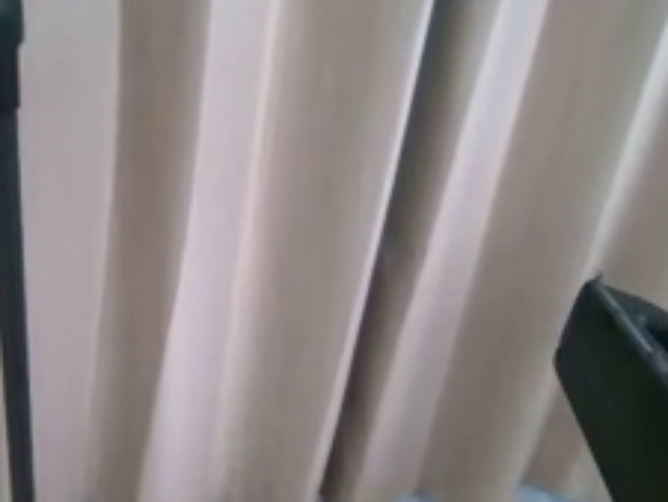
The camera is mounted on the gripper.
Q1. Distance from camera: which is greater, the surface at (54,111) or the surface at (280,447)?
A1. surface at (280,447)

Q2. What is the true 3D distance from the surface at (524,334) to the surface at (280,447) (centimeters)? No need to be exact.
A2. 31

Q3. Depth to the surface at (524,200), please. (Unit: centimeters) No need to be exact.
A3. 108

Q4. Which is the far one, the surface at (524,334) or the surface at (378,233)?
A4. surface at (524,334)

